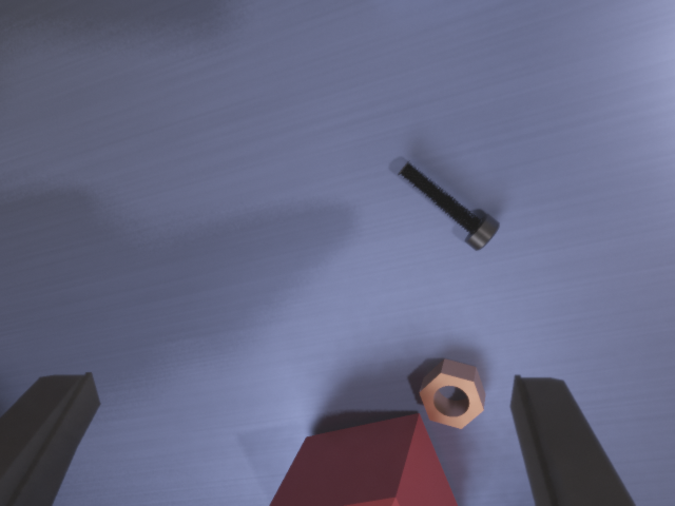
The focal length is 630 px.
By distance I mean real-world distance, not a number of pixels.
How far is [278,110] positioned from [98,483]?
159 millimetres

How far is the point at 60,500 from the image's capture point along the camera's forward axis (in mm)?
248

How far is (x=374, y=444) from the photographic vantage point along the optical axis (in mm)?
182

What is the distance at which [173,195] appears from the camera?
18.8cm

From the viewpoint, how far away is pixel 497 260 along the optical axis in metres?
0.167

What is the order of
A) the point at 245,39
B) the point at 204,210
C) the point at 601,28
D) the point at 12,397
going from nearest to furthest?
the point at 601,28 → the point at 245,39 → the point at 204,210 → the point at 12,397

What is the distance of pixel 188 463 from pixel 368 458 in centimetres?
7.8

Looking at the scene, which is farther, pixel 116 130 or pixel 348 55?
pixel 116 130

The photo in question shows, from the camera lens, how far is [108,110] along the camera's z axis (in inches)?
7.26

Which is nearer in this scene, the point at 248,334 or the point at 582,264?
the point at 582,264

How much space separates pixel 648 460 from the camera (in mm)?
174

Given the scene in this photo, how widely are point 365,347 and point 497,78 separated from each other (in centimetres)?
8.5

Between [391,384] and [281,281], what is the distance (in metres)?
0.045

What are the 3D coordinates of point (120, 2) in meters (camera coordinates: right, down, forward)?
(-0.058, -0.067, 0.172)

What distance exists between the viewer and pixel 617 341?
165 mm

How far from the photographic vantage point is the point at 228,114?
174 mm

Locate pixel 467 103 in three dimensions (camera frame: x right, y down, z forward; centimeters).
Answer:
(3.2, -3.7, 15.5)

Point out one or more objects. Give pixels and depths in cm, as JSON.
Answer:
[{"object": "bolt", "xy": [454, 209], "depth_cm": 15.9}, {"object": "nut", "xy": [450, 407], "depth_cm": 18.2}]
